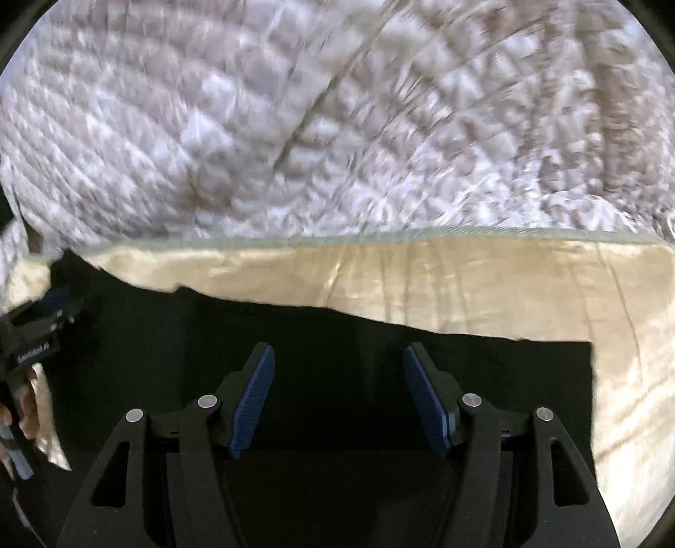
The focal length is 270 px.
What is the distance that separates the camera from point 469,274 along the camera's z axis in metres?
0.149

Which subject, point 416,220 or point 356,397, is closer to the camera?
point 356,397

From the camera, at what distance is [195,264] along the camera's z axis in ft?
0.636

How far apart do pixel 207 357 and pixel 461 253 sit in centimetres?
16.8

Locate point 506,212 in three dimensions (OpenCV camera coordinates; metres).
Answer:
(0.154, -0.057, 0.202)

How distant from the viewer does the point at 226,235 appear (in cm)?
23.6

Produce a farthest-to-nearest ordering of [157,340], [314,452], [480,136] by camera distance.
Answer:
[480,136] → [157,340] → [314,452]

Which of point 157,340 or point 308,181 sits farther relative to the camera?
point 308,181

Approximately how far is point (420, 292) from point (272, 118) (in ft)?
0.485

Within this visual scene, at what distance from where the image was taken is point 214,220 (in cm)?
23.5

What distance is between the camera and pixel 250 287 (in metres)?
0.172

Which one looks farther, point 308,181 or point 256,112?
point 308,181

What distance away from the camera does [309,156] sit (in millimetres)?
191

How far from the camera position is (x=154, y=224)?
0.230 metres

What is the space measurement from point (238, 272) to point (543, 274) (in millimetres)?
212

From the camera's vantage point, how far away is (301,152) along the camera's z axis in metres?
0.186

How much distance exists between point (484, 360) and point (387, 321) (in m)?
0.059

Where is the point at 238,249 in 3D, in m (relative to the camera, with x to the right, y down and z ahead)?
(-0.077, -0.019, 0.197)

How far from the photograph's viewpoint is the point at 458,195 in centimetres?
21.2

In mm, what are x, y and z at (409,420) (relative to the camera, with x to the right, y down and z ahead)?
(33, 68, 106)

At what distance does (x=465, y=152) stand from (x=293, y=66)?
0.152 meters

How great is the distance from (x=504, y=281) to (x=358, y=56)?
0.165 meters

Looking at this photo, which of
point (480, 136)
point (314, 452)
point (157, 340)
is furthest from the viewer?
point (480, 136)
